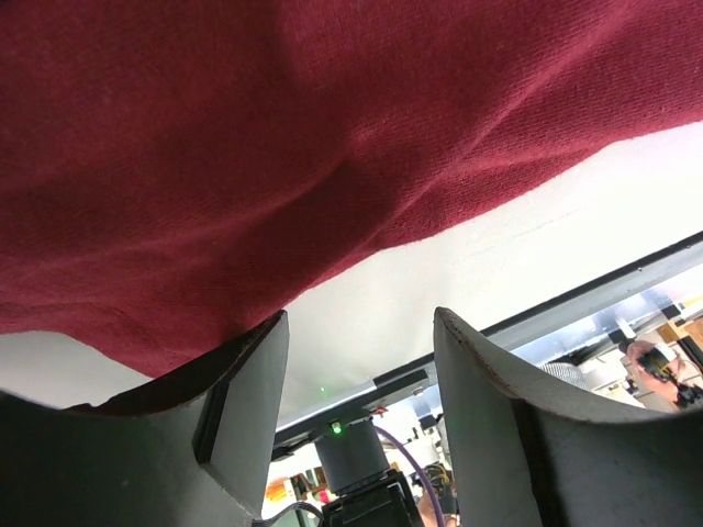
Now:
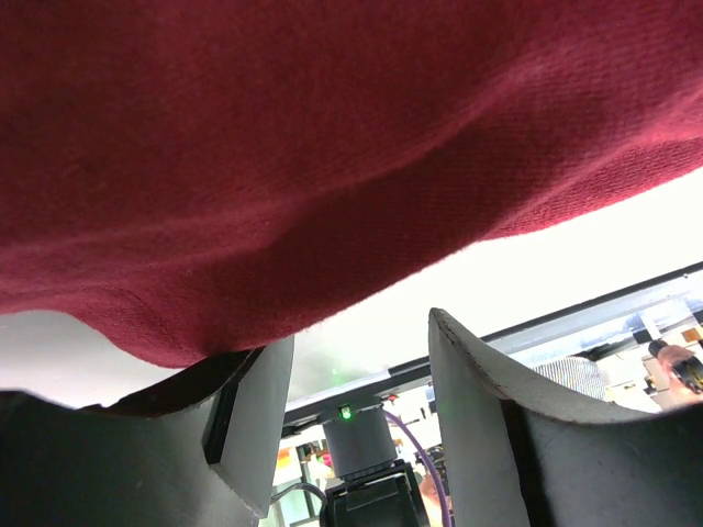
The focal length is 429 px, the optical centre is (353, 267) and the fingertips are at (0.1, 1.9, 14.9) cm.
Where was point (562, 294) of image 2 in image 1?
[532, 293]
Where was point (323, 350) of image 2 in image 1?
[307, 360]
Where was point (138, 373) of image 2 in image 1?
[130, 382]
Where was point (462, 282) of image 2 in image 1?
[436, 284]
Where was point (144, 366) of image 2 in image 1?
[134, 375]
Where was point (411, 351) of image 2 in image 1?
[391, 362]
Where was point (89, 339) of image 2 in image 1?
[82, 354]
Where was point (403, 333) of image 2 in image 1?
[382, 341]
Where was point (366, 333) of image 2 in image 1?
[347, 341]
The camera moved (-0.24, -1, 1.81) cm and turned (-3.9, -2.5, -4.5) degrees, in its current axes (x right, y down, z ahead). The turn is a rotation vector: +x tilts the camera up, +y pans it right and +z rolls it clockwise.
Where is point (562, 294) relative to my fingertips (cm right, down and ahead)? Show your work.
Match in image 1: (532, 293)
Lens distortion: small
Without the rotation = (532, 293) rotated by (3.9, 2.5, 4.5) degrees = (552, 279)
Disparity in y = 279 - 294 = -15 px
Pixels from centre = 279 - 267 = 12 px
Depth = (focal length · move down - pixels from centre · move ahead) / disparity = (429 · (-1) - 12 · 1.81) / (-15) = (-429 - 21.72) / (-15) = -450.72 / (-15) = 30.0 cm
Right of the camera ≈ 14.9 cm
Down from the camera ≈ 1.9 cm
From the fingertips = (right, down, depth) - fingertips = (14.9, 1.9, 30.0) - (0.1, 1.9, 14.9) = (14.8, 0.0, 15.1) cm
If I closed now, would that point be between the fingertips? no
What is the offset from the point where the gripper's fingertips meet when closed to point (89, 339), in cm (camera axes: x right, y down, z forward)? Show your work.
Match in image 1: (82, 354)
Lens distortion: small
Without the rotation = (82, 354) rotated by (3.9, 2.5, 4.5) degrees = (105, 302)
Disparity in y = 302 - 339 = -37 px
Pixels from centre = 302 - 267 = 35 px
Depth = (focal length · move down - pixels from centre · move ahead) / disparity = (429 · (-1) - 35 · 1.81) / (-37) = (-429 - 63.35) / (-37) = -492.35 / (-37) = 13.3 cm
Right of the camera = (x - centre x) · depth / focal length = (89 - 353) · 13.3 / 429 = -8.2 cm
Down from the camera = (y - centre y) · depth / focal length = (339 - 267) · 13.3 / 429 = 2.2 cm
From the fingertips = (right, down, depth) - fingertips = (-8.2, 2.2, 13.3) - (0.1, 1.9, 14.9) = (-8.3, 0.3, -1.6) cm
If I closed now, would that point be between the fingertips? no
